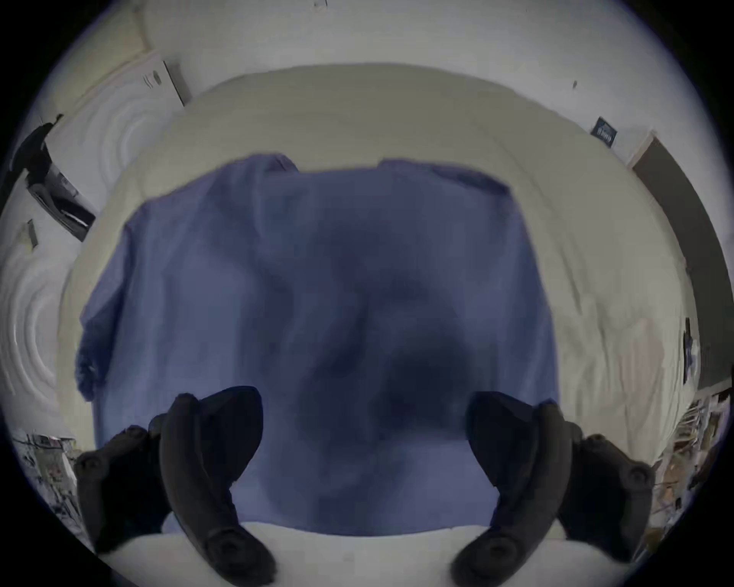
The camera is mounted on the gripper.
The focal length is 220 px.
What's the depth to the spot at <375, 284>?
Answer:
around 13.1 centimeters
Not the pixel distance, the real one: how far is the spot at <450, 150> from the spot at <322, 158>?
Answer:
around 13.7 centimeters
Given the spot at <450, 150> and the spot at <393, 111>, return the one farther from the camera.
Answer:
the spot at <393, 111>
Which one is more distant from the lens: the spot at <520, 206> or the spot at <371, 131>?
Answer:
the spot at <371, 131>
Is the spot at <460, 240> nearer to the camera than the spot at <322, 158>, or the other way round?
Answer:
the spot at <460, 240>
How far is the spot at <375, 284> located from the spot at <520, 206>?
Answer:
around 16.7 centimeters
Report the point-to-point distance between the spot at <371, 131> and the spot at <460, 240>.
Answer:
around 17.4 centimeters
